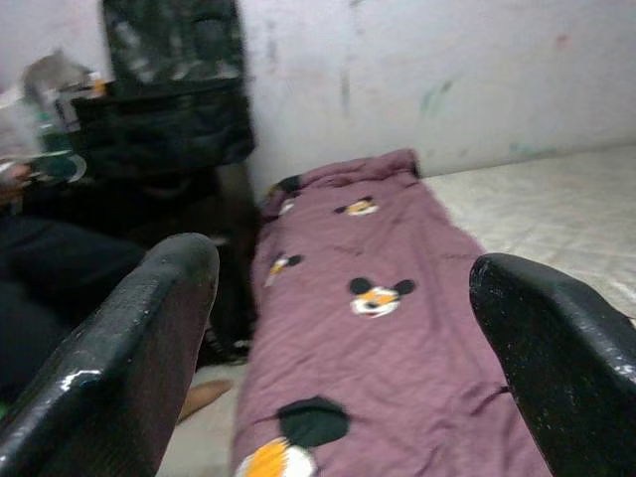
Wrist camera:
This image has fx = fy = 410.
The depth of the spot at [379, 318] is 0.721 m.
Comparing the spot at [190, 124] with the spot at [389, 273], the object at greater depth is the spot at [190, 124].
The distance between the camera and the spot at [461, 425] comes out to 0.474 m.
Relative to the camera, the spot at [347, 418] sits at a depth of 0.534 m.
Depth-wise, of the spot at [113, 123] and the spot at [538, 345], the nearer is the spot at [538, 345].
